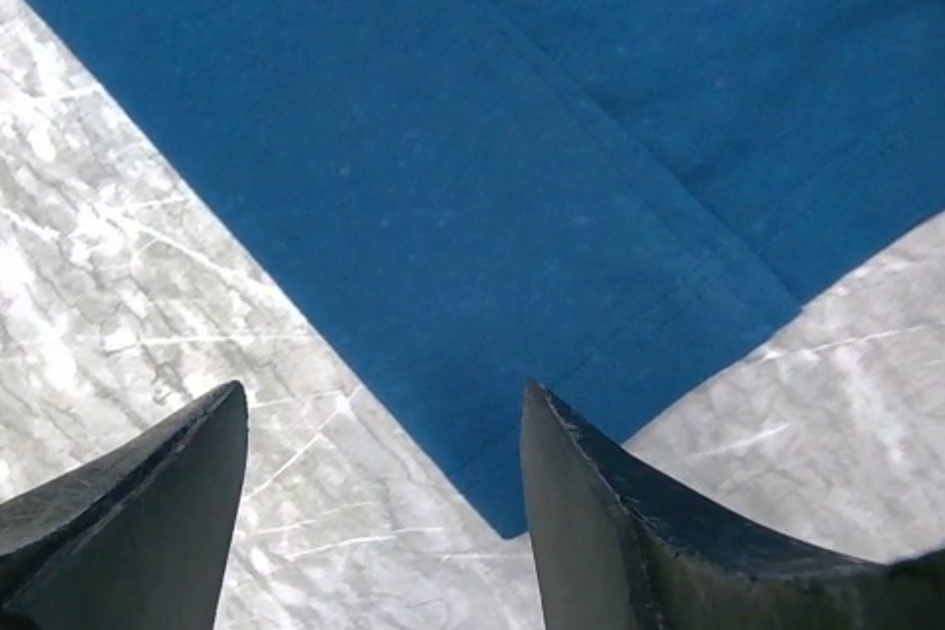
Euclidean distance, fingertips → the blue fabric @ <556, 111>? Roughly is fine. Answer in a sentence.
The straight-line distance between the gripper tips and the blue fabric @ <556, 111> is 10cm.
